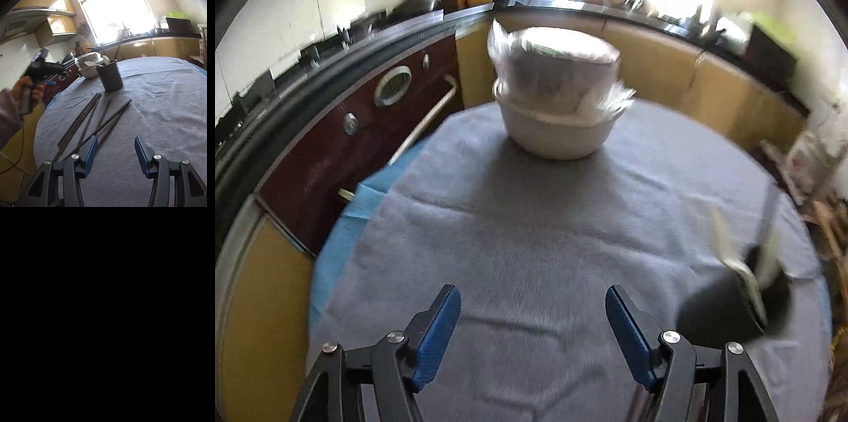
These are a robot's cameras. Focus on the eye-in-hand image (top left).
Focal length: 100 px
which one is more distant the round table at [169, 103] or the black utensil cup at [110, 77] the black utensil cup
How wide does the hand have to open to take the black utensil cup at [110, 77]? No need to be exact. 69 millimetres
